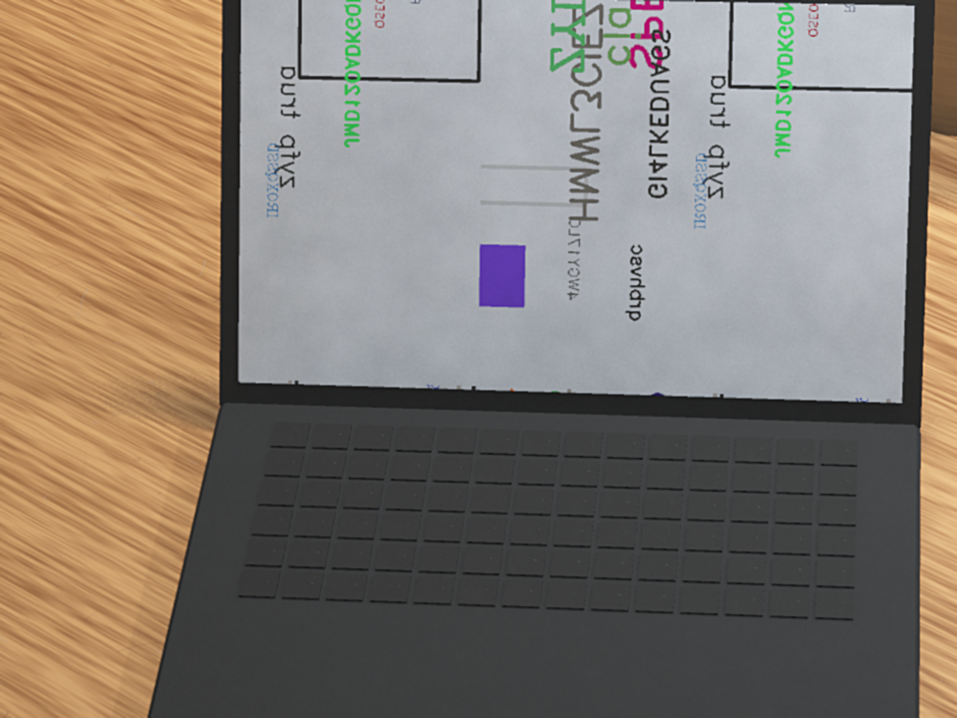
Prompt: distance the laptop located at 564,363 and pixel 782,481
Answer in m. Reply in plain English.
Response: ~0.11 meters

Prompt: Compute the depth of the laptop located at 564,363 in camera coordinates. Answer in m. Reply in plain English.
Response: It's roughly 1.55 meters from the lens.

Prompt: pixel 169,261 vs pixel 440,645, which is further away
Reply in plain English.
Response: Pixel 169,261 is the more distant one.

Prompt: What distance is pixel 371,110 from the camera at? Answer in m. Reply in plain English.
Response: 1.55 meters, roughly.

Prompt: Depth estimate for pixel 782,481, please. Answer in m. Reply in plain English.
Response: It's 1.51 meters away.

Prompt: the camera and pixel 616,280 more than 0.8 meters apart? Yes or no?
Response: yes

